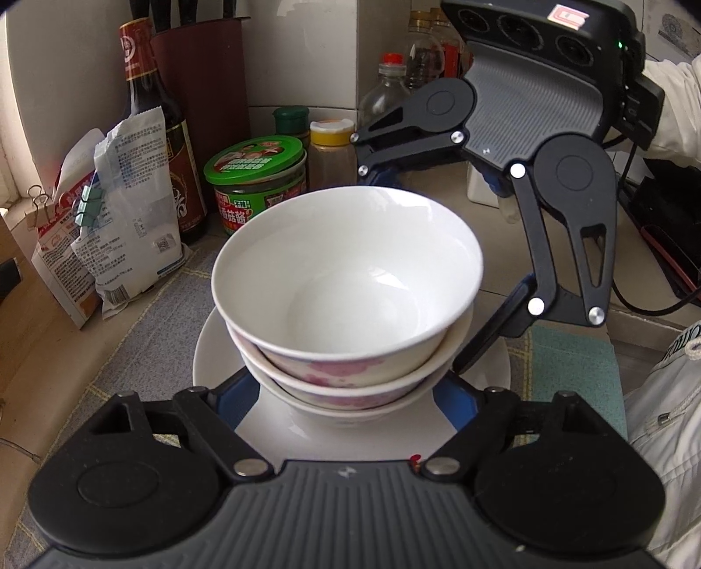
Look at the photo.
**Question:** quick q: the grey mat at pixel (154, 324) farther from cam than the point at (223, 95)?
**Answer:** nope

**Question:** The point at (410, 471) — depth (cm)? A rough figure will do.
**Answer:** 6 centimeters

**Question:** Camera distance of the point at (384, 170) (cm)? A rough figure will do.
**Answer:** 19 centimeters

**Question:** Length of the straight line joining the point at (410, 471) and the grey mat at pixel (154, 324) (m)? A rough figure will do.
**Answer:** 0.25 meters

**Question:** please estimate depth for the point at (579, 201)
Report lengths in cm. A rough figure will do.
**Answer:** 11 centimeters

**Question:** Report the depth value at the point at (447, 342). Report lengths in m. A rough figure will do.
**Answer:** 0.11 meters

